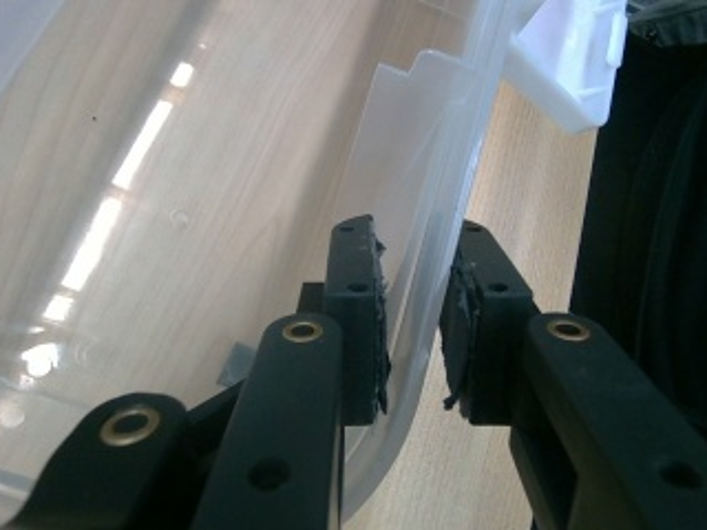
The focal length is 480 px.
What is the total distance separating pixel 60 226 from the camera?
17.3cm

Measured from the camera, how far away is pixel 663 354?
22.0cm

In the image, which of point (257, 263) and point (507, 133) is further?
point (507, 133)

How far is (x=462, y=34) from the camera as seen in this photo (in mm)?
225

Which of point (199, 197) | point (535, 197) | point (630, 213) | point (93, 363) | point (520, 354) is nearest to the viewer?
point (520, 354)

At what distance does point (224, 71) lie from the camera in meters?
0.200

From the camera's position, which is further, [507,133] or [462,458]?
[507,133]

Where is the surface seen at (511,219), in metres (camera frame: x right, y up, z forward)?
(0.068, 0.020, 0.204)

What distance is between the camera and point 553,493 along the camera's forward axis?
0.223ft

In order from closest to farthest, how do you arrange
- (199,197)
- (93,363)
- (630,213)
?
(93,363), (199,197), (630,213)

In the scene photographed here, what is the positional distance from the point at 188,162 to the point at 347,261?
0.118 metres

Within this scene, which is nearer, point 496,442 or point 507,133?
point 496,442

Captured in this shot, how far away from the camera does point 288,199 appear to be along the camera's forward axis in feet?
0.619

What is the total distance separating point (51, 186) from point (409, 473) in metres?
0.165

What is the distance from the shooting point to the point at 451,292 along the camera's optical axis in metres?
0.094

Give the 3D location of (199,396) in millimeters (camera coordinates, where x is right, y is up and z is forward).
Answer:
(-52, -45, 164)

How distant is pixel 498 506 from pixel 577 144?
16.1cm

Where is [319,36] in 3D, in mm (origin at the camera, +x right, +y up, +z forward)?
(-15, 102, 212)

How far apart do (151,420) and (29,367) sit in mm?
128

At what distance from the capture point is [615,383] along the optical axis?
0.062m

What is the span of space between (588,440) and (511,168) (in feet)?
0.570

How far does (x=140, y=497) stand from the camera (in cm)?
5.0

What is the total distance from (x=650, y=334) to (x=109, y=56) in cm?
27.0
